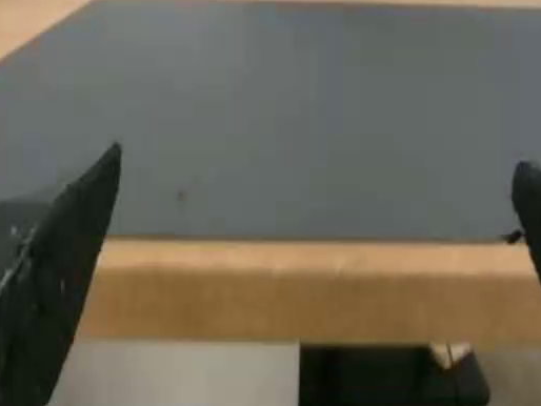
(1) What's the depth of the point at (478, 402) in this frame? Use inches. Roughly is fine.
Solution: about 47 in
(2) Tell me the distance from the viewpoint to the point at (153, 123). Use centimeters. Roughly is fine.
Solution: about 26 cm
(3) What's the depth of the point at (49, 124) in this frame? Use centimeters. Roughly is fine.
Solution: about 25 cm
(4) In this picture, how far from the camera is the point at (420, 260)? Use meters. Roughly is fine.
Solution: about 0.18 m
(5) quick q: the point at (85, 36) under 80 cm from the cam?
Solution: yep
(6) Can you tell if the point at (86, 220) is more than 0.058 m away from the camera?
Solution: yep
